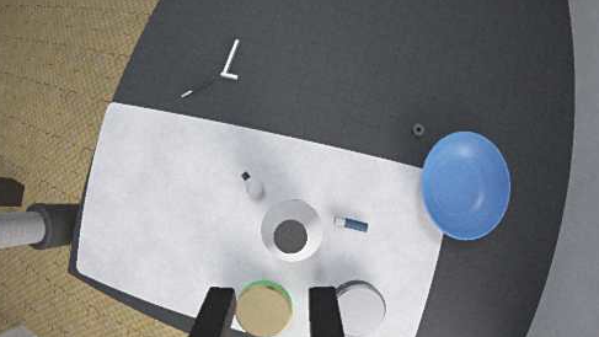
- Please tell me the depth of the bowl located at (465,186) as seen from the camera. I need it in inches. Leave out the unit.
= 18.1
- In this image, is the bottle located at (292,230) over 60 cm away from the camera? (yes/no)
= No
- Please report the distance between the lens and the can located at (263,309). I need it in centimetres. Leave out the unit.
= 41.1
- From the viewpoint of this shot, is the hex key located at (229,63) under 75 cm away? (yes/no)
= Yes
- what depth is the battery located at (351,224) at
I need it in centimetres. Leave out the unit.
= 44.4
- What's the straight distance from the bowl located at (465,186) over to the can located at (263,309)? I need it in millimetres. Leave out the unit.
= 369
